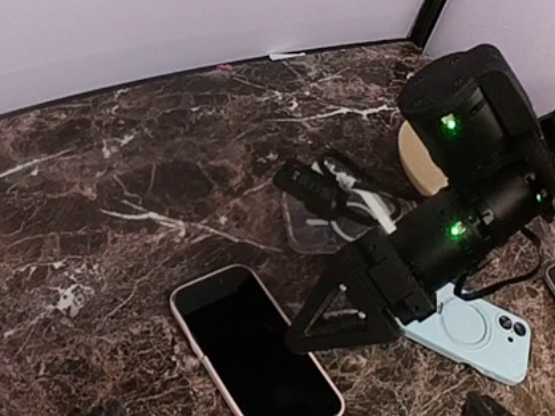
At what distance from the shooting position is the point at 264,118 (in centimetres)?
53.6

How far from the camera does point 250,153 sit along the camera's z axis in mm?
490

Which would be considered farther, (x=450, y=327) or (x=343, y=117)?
(x=343, y=117)

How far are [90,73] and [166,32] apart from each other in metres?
0.108

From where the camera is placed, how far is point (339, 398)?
1.057 feet

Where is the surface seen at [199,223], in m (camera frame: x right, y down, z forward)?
(-0.071, 0.015, 0.414)

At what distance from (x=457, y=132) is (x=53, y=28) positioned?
1.406 feet

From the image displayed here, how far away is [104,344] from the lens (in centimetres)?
31.8

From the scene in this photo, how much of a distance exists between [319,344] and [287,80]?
40.9 centimetres

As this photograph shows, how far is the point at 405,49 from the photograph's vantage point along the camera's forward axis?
0.775 meters

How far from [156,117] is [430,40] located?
633 mm

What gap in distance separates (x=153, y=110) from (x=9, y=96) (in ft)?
0.577

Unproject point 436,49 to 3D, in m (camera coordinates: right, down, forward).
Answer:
(0.326, -0.322, 0.858)

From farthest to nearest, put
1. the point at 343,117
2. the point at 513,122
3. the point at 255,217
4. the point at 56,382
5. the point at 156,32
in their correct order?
1. the point at 343,117
2. the point at 156,32
3. the point at 255,217
4. the point at 56,382
5. the point at 513,122

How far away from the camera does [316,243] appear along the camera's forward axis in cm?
43.1

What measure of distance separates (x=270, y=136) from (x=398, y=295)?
300mm

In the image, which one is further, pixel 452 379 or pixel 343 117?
pixel 343 117

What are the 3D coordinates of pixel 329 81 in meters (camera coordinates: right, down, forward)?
(0.074, -0.179, 0.628)

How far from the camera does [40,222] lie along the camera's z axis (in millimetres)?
370

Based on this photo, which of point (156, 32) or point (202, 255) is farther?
point (156, 32)

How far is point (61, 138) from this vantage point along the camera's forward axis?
440mm

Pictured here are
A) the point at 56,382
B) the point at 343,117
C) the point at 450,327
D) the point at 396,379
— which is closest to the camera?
the point at 56,382

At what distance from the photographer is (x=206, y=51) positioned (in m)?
0.592
